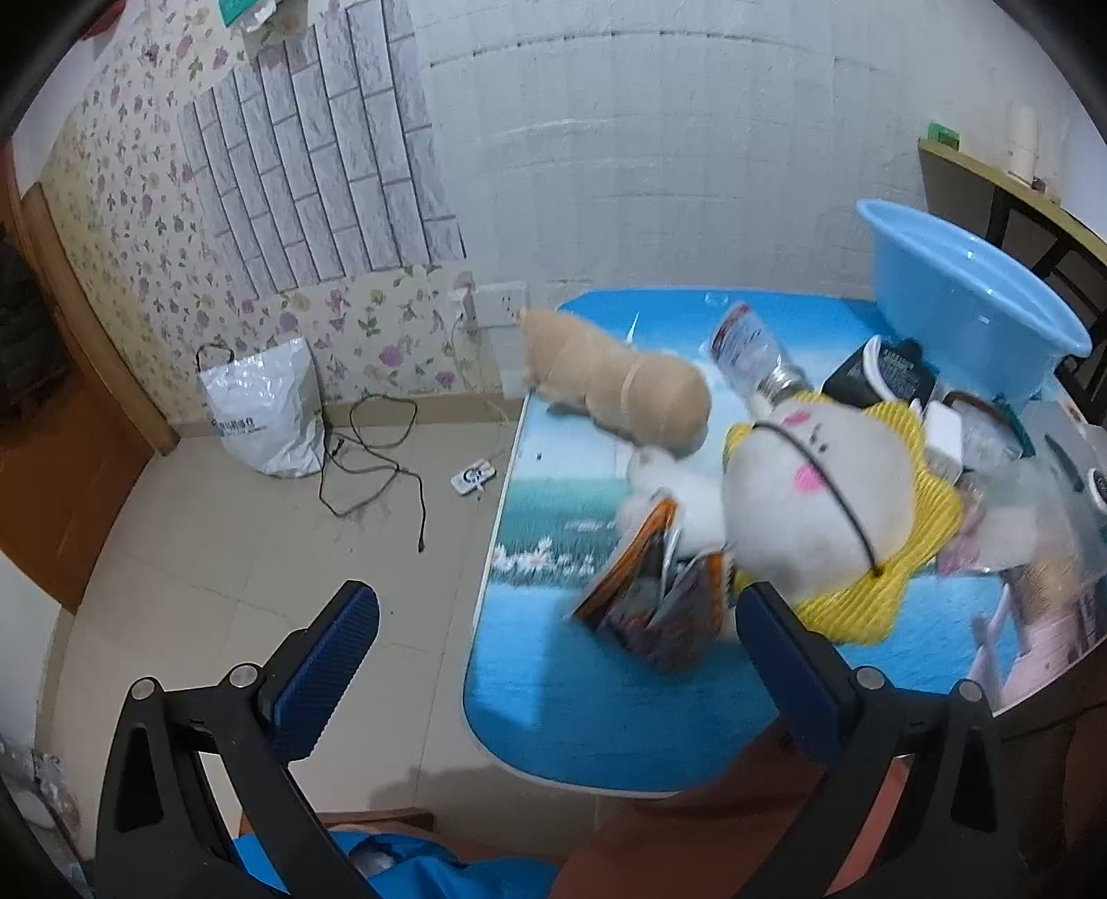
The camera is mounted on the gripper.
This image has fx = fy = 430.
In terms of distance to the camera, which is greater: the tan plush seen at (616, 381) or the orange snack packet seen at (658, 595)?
The more distant is the tan plush.
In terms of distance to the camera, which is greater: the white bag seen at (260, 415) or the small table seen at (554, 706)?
The more distant is the white bag.
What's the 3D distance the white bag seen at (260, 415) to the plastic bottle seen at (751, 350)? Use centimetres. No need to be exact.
Just about 111 centimeters.
